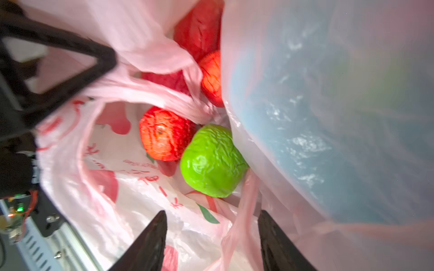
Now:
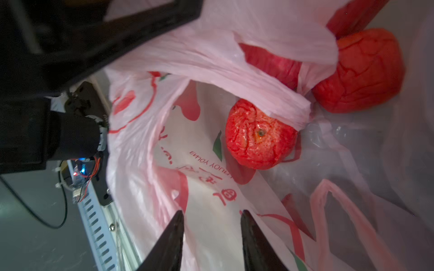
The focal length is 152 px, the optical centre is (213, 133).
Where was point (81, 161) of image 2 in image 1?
[16, 199]
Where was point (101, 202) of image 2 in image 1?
[44, 233]
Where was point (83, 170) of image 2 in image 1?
[19, 209]
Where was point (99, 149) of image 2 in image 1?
[33, 181]
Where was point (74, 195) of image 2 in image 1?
[12, 236]
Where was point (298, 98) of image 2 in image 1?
[171, 100]
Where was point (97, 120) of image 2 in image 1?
[29, 154]
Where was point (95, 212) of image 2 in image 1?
[38, 247]
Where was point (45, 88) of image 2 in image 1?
moved
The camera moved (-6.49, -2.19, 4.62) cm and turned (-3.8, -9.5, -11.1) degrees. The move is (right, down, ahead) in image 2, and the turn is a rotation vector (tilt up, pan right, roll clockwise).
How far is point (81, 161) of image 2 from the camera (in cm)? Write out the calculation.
Match in image 1: (16, 199)
Lens distortion: small
Corrected for the turn = (16, 199) rotated by (3.8, 9.5, 11.1) degrees = (68, 148)
Parallax in x = 68 − 81 = -13 px
Pixels from centre = 68 − 213 = -145 px
Depth = (focal length × move right − pixels from centre × move ahead) ÷ parallax = (152 × (-6.49) − (-145) × 4.62) ÷ (-13) = (-986.48 − (-669.9)) ÷ (-13) = -316.58 ÷ (-13) = 24.4 cm
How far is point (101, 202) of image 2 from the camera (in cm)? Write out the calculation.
Match in image 1: (44, 233)
Lens distortion: small, but non-square pixels can throw off triangulation
Depth ≈ 24.0 cm
